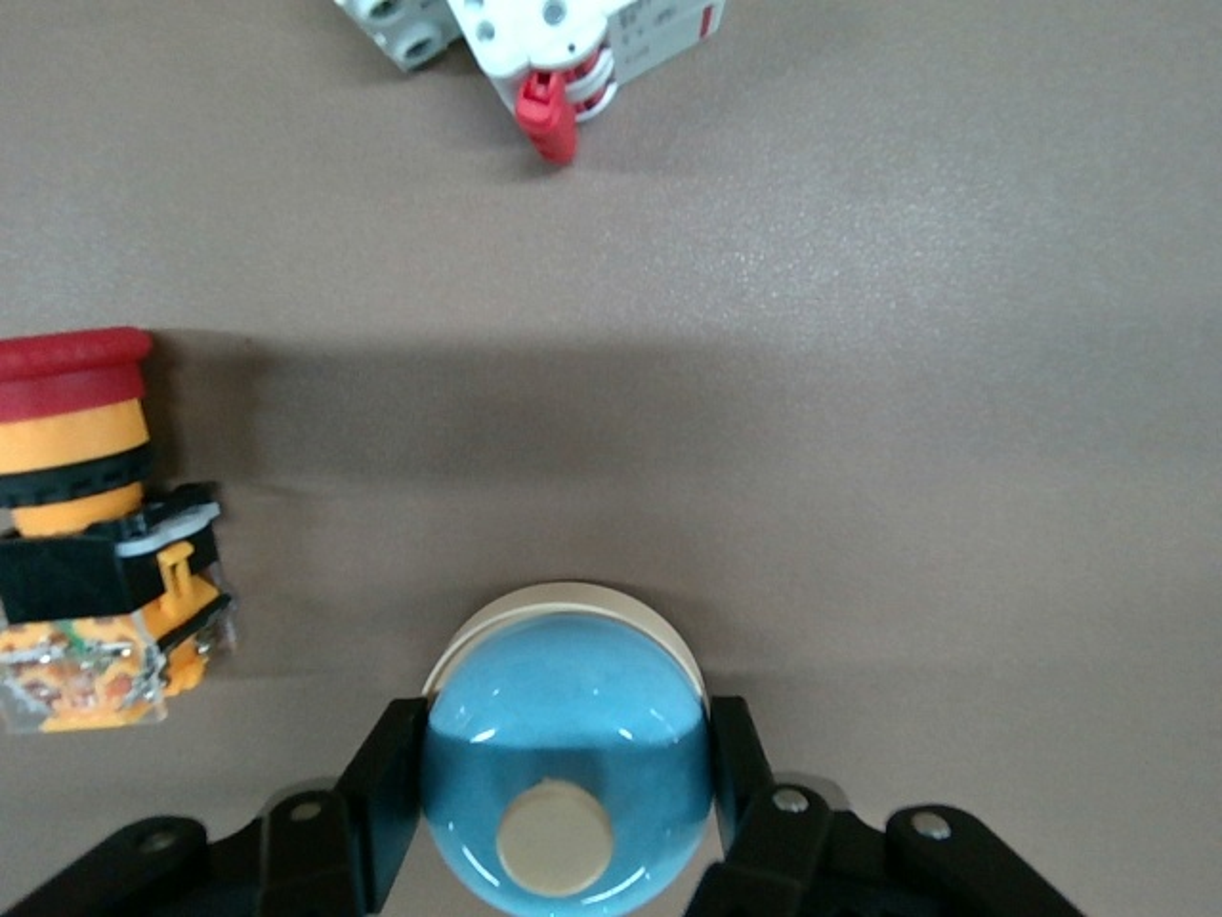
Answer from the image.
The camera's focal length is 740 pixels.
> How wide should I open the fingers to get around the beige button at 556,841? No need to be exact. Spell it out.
Two centimetres
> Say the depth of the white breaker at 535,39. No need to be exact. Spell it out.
Eleven centimetres
